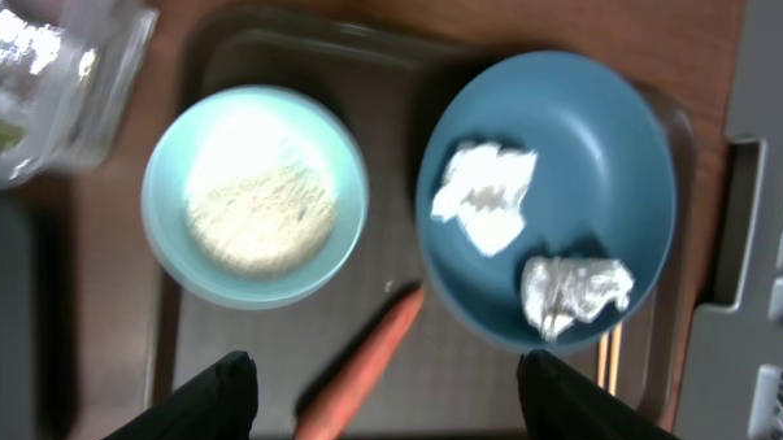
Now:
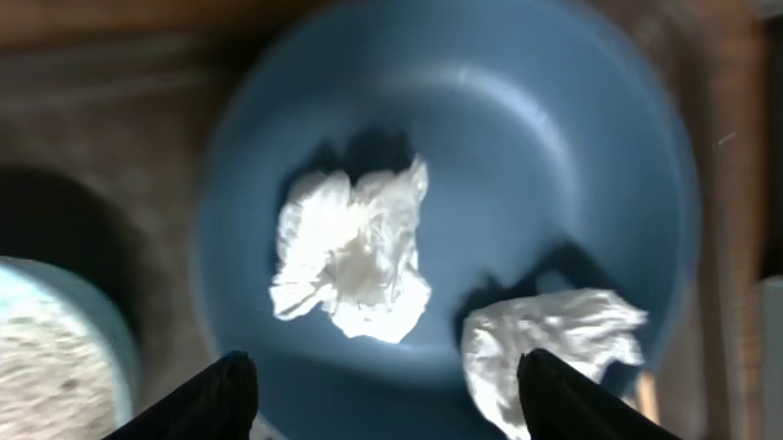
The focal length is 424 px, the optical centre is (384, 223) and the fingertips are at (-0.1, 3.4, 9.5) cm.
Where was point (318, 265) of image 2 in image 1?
[464, 193]
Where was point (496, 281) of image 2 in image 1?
[546, 246]
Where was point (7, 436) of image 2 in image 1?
[268, 229]
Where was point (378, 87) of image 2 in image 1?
[518, 106]
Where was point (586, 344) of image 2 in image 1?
[600, 286]
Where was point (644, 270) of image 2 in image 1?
[638, 257]
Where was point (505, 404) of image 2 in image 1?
[545, 307]
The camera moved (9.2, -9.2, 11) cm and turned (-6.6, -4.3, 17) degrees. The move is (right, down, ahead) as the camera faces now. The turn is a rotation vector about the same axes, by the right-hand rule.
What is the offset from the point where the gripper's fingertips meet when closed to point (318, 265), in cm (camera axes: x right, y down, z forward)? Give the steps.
Same point in image 1: (464, 193)
Lens distortion: small
Corrected for the turn = (464, 193) rotated by (6.6, 4.3, -17) degrees = (479, 115)
Shift in x = 479 - 318 = 161 px
Pixels from centre = 479 - 384 = 95 px
Depth = (focal length * move right - pixels from centre * move ahead) / shift = (424 * 9.2 - 95 * 11) / 161 = (3900.8 - 1045) / 161 = 2855.8 / 161 = 17.7 cm
Right of the camera = (x - centre x) * depth / focal length = (318 - 384) * 17.7 / 424 = -2.8 cm
Down from the camera = (y - centre y) * depth / focal length = (265 - 223) * 17.7 / 424 = 1.8 cm
From the fingertips = (right, down, depth) - fingertips = (-2.8, 1.8, 17.7) - (-0.1, 3.4, 9.5) = (-2.7, -1.6, 8.2) cm
Between the fingers? no
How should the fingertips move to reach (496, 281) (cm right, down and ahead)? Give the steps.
Same point in image 1: (546, 246)
Lens distortion: small
Corrected for the turn = (546, 246) rotated by (6.6, 4.3, -17) degrees = (577, 143)
Shift in y = 143 - 281 = -138 px
Pixels from centre = 143 - 223 = -80 px
Depth = (focal length * move down - pixels from centre * move ahead) / shift = (424 * (-9.2) - (-80) * 11) / (-138) = (-3900.8 - (-880)) / (-138) = -3020.8 / (-138) = 21.9 cm
Right of the camera = (x - centre x) * depth / focal length = (496 - 384) * 21.9 / 424 = 5.8 cm
Down from the camera = (y - centre y) * depth / focal length = (281 - 223) * 21.9 / 424 = 3.0 cm
From the fingertips = (right, down, depth) - fingertips = (5.8, 3.0, 21.9) - (-0.1, 3.4, 9.5) = (5.9, -0.4, 12.4) cm
Between the fingers? no
